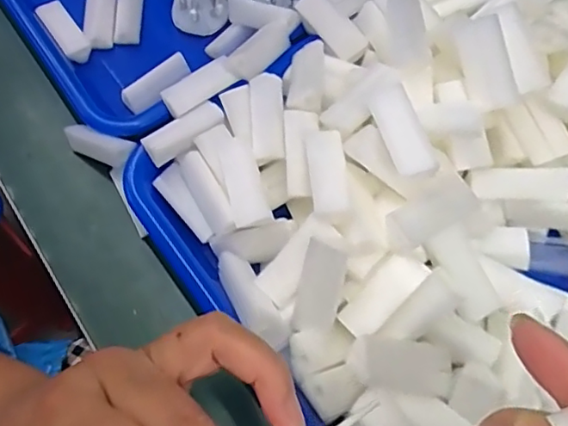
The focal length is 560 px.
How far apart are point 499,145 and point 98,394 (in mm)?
237

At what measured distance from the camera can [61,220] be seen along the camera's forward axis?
1.037 ft

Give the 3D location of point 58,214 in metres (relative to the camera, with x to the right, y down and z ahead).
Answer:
(-0.133, 0.001, 0.317)

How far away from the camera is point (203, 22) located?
360mm

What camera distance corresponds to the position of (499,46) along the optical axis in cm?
28.6

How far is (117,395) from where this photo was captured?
0.615 feet

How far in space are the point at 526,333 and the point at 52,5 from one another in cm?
31.8

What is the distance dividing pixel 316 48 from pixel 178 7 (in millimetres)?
104

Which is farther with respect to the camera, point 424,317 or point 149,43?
point 149,43

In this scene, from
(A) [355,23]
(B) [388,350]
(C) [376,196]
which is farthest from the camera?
(A) [355,23]

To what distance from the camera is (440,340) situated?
28.6cm

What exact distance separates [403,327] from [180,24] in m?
0.232

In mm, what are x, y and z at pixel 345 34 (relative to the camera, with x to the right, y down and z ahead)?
(37, -111, 347)

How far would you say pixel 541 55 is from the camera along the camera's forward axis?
0.996 ft

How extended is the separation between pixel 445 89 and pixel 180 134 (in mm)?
140

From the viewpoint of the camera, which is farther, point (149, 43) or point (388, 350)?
point (149, 43)

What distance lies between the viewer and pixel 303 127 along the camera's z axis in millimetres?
296

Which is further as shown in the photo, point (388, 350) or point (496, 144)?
point (496, 144)

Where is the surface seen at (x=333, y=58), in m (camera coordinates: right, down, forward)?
(0.028, -0.091, 0.329)

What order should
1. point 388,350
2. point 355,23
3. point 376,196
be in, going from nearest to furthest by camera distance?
point 388,350
point 376,196
point 355,23

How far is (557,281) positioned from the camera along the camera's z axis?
12.81 inches

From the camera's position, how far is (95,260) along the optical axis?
0.315 metres
